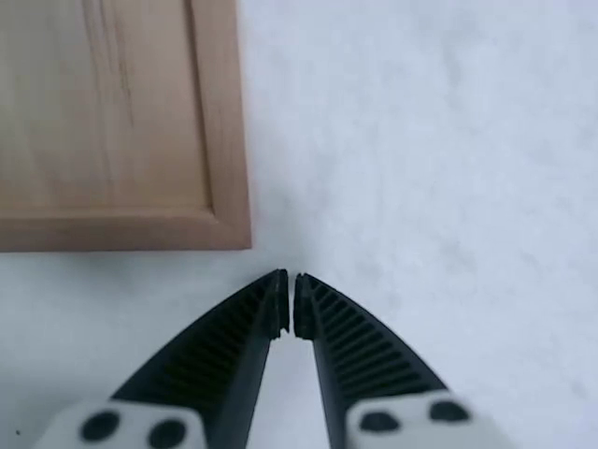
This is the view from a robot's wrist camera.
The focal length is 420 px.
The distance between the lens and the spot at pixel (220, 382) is 8.4 cm.
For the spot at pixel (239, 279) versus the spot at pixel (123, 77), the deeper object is the spot at pixel (239, 279).
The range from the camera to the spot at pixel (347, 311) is 10.6 cm.
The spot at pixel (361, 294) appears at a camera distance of 13.0 cm.
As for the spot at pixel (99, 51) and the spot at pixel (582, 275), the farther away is the spot at pixel (582, 275).
